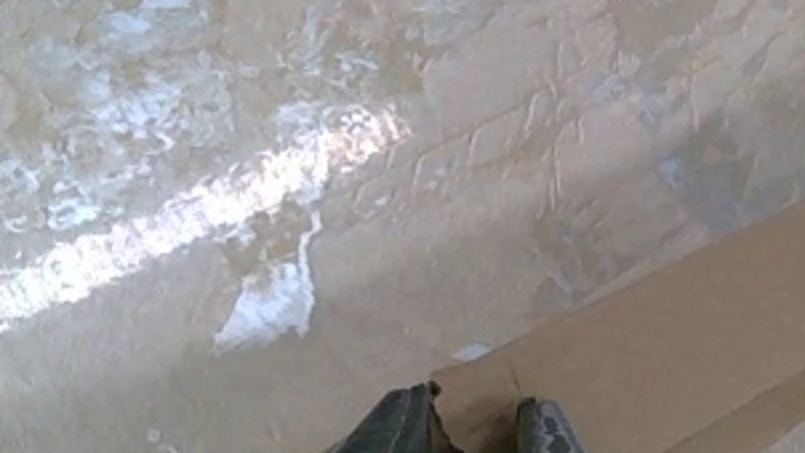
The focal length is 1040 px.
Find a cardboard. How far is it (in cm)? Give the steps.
Pixel: (681, 374)
Edge pixels: (654, 273), (764, 450)
Apparent span = sqrt((764 - 654)^2 + (450 - 273)^2) = 208 px
True span ≈ 3.5 cm
Depth = focal length * true span / apparent span = 1040 * 3.5 / 208 = 17.5 cm
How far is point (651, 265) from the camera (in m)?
0.266
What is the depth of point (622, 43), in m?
0.277
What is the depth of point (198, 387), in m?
0.210
